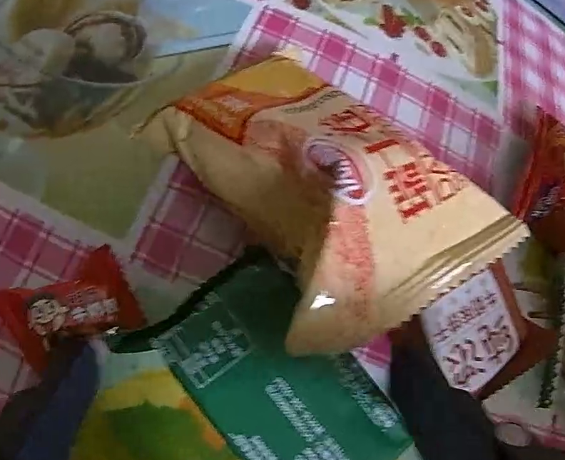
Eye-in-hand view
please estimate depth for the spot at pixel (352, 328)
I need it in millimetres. It's 91mm away.
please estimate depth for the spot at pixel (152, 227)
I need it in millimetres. It's 136mm away.
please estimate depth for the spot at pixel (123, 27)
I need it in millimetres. It's 155mm away.
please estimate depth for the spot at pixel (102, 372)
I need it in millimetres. It's 119mm away.
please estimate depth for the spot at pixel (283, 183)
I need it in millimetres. It's 102mm away.
